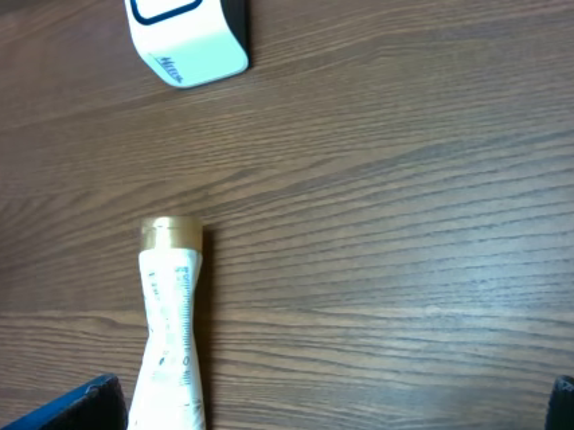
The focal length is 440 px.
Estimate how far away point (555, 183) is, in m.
0.291
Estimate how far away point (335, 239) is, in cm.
33.5
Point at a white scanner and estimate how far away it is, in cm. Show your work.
Position in the image: (190, 38)
Endpoints: (135, 44), (245, 44)
Span in the image = 245 - 135 = 110 px
True span ~ 9.3 cm
Distance from the camera = focal length * true span / span in the image = 440 * 9.3 / 110 = 37.2 cm
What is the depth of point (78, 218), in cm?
43.1
